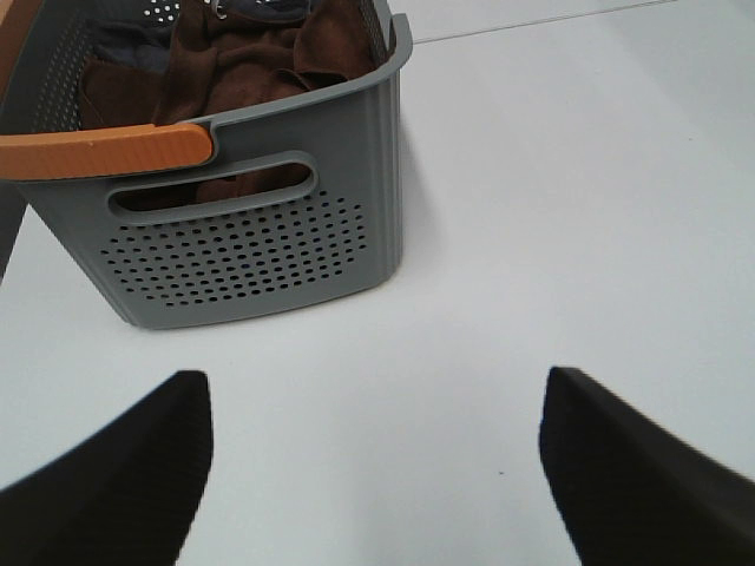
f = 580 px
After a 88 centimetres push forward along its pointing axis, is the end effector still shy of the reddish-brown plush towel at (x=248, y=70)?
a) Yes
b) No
b
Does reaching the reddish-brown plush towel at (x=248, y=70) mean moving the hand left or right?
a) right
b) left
b
